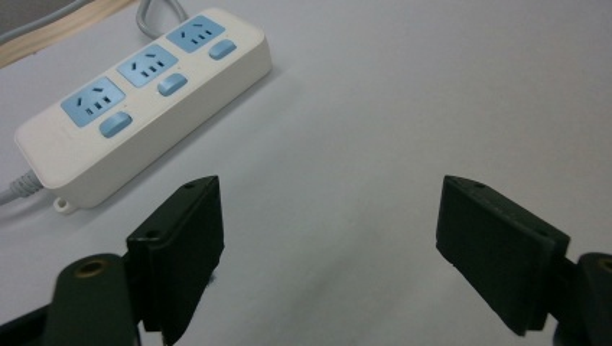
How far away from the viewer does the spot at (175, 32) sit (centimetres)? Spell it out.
twenty-three centimetres
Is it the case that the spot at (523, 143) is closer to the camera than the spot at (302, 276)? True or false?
false
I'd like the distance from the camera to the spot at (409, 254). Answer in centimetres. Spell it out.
sixteen centimetres
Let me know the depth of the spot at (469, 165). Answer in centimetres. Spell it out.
eighteen centimetres
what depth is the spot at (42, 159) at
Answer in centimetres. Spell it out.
eighteen centimetres
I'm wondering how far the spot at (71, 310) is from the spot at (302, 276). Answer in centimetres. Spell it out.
twelve centimetres
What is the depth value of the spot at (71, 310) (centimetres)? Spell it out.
five centimetres
